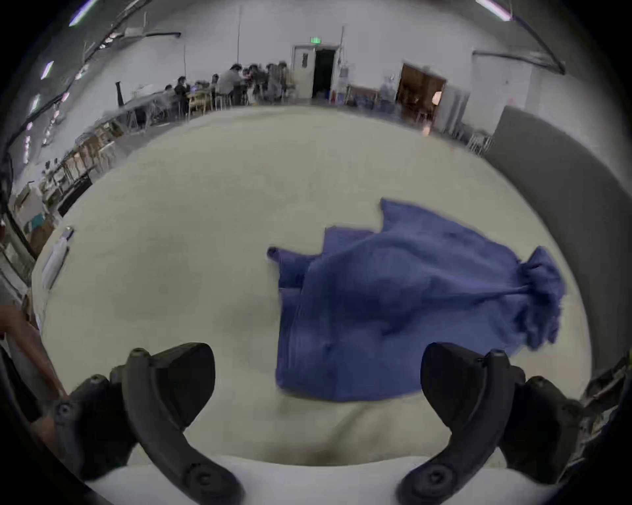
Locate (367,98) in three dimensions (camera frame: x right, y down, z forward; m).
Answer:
(1.535, -4.697, 4.263)

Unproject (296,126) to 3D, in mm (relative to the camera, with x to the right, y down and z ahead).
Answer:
(-63, -407, 512)

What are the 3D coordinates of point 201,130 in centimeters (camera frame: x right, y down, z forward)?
(-43.4, -46.5, 52.4)

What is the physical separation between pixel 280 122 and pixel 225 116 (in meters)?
0.374

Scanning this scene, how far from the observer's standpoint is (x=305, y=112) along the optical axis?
697 millimetres

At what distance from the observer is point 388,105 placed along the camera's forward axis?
4183mm

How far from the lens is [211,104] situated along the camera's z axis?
10.492 ft

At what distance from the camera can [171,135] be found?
0.544 meters

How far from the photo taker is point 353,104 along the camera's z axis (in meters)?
4.593

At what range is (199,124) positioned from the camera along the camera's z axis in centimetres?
59.8

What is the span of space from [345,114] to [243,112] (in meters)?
0.501

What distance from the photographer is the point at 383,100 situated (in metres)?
4.140

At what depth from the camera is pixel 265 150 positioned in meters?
0.372

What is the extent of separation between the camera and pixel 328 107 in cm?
377.2
